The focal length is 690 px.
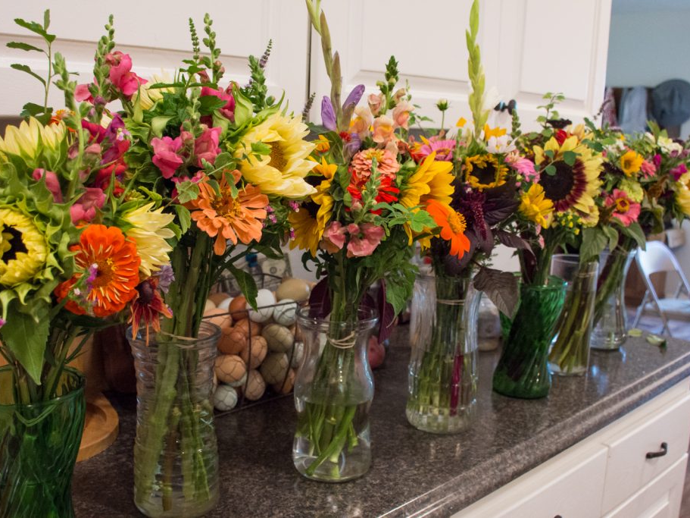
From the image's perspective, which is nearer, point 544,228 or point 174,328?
point 174,328

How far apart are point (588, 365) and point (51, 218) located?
1.18 meters

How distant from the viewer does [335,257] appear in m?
0.85

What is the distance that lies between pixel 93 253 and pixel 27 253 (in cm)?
4

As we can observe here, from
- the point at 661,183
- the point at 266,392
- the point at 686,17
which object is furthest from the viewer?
the point at 686,17

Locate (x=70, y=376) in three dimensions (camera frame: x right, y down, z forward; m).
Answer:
(-0.25, 0.11, 0.64)

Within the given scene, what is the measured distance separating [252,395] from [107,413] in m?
0.23

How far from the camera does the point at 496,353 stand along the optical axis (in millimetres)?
1499

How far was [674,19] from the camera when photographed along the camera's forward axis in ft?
19.5

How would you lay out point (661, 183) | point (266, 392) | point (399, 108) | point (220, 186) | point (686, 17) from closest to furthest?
point (220, 186) < point (399, 108) < point (266, 392) < point (661, 183) < point (686, 17)

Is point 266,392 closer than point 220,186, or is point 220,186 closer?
point 220,186

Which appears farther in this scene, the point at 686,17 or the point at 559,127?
the point at 686,17

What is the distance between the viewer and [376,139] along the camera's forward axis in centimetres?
79

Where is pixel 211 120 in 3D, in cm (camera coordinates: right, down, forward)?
(-13, -13, 65)

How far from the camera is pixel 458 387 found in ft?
3.49

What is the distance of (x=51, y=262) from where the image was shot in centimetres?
48

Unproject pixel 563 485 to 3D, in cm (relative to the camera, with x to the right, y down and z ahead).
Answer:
(35, 36, 111)

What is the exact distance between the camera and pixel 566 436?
1.12 meters

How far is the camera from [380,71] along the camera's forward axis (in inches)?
47.0

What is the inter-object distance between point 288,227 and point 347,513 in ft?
1.14

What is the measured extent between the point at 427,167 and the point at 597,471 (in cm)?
72

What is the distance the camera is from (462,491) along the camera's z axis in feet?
3.01

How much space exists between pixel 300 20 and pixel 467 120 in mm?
466
